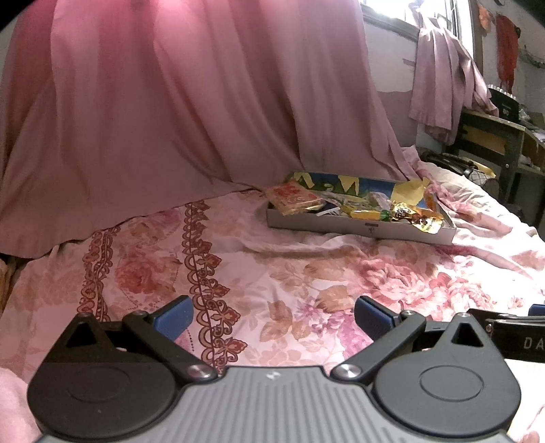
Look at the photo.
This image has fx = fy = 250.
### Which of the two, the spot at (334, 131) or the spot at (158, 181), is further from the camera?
the spot at (334, 131)

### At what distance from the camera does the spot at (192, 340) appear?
0.247 m

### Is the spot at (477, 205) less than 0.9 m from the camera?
yes

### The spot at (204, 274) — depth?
0.341 m

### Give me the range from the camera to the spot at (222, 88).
0.510 m

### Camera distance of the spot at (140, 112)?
0.484 m

